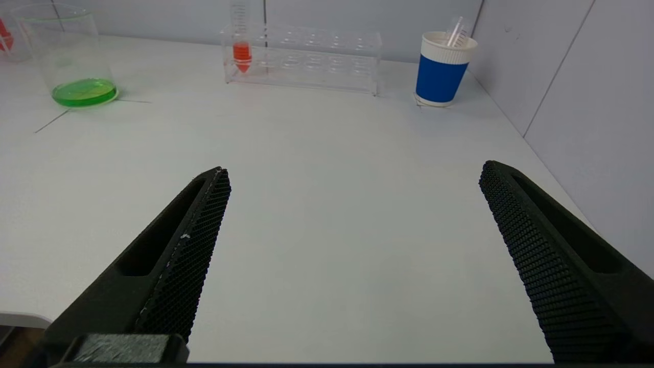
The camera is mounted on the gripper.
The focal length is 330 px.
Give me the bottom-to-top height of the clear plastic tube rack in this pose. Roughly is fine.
It stands 32 millimetres high.
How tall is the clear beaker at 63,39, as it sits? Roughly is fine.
Its top is 104 millimetres up.
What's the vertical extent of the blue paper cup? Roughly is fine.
I'd say 89 millimetres.
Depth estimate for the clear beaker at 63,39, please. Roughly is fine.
Maybe 374 millimetres.
